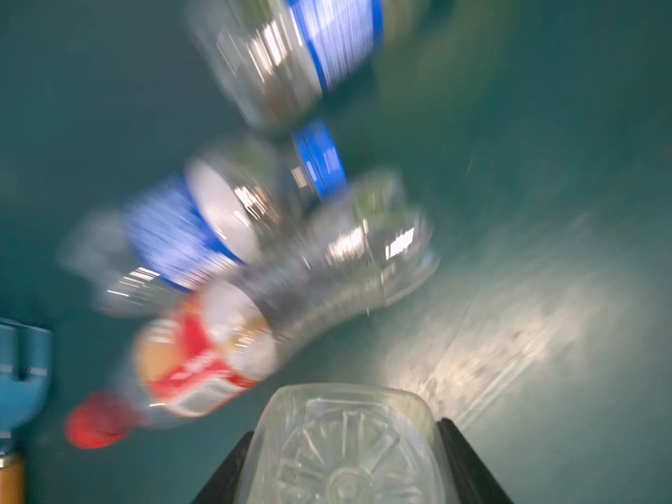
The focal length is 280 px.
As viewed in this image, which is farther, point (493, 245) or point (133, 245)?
point (493, 245)

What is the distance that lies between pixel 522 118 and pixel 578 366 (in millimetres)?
149

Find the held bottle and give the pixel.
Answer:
(348,463)

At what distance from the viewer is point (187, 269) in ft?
0.490

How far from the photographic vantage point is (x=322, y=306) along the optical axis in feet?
0.469

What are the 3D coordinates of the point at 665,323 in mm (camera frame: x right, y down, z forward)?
(201, 40, 166)

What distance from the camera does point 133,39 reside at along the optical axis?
0.209 meters

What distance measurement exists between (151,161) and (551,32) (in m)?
0.268

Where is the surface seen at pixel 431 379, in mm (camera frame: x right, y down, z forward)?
(65, 81, 185)

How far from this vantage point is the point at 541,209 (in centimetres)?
17.5

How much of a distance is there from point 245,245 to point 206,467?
0.174 m

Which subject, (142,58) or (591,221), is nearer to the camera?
(591,221)

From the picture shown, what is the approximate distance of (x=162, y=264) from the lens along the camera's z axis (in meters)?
0.147

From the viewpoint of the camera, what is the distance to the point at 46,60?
21.9 centimetres

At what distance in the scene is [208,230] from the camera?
144 mm

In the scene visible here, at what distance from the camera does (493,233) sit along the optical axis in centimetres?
17.9

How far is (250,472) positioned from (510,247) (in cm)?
18.0
